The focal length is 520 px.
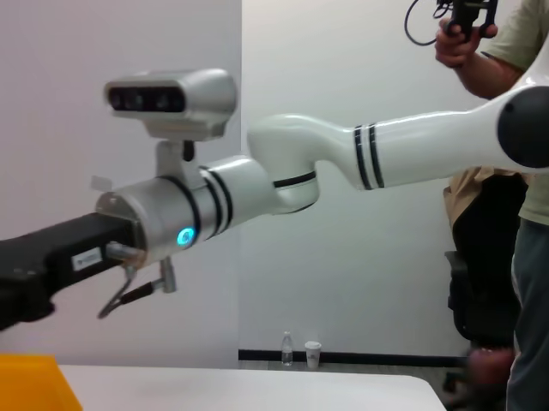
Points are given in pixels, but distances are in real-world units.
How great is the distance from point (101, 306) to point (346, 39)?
1937 mm

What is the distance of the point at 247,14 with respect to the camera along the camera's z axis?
235.7 cm

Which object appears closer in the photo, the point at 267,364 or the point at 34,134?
the point at 34,134

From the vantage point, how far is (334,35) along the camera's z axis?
2.372 metres

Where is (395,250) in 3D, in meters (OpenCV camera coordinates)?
(0.647, 0.220, 2.665)

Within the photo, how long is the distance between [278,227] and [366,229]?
44.8 cm

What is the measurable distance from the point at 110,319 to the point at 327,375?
32.5 cm

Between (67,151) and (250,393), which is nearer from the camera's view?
(250,393)

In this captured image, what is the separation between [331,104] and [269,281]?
3.103 feet

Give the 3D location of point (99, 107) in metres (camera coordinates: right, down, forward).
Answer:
(-0.239, -0.142, 0.746)

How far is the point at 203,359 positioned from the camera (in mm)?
783

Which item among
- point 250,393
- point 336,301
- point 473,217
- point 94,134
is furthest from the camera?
point 336,301

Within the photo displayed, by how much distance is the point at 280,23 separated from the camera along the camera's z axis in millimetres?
2363

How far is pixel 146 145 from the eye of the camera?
75.2cm

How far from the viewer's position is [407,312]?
8.937ft

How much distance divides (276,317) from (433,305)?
0.814m

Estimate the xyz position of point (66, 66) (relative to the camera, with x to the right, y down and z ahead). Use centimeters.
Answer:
(-28.4, -19.9, 74.0)

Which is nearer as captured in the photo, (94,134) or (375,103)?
(94,134)

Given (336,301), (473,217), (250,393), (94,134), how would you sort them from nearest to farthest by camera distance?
(250,393) < (94,134) < (473,217) < (336,301)

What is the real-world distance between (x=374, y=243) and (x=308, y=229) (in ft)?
1.130

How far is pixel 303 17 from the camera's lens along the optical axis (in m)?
2.358

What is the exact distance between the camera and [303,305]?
2.717 m

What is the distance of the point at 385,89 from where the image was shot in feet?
7.945
